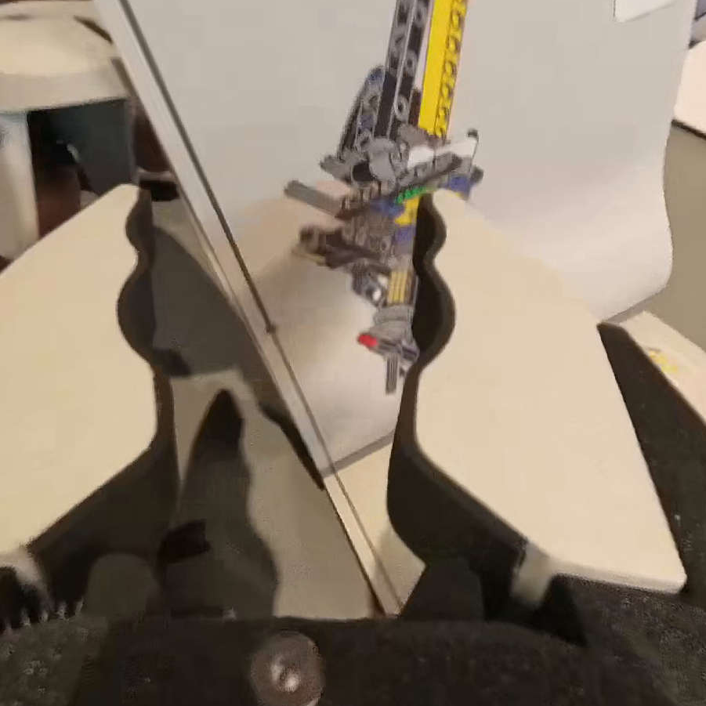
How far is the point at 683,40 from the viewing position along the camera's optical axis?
14.7 centimetres

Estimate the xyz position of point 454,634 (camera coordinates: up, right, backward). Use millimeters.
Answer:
(-22, 8, -59)

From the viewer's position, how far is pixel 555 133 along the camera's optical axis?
155 millimetres

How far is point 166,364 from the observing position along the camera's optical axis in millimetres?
266

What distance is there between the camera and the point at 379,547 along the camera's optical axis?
199 millimetres

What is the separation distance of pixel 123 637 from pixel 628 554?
1.92 inches

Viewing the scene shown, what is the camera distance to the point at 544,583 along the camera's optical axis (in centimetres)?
7.0

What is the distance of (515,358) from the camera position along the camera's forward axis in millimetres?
90

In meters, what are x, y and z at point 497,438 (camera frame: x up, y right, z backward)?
(-0.009, 0.016, -0.080)

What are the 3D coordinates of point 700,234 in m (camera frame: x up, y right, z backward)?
(0.050, 0.136, -0.261)

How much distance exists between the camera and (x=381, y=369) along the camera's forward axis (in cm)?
19.2

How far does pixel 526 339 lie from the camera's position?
0.305 ft

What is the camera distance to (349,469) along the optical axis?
8.54 inches
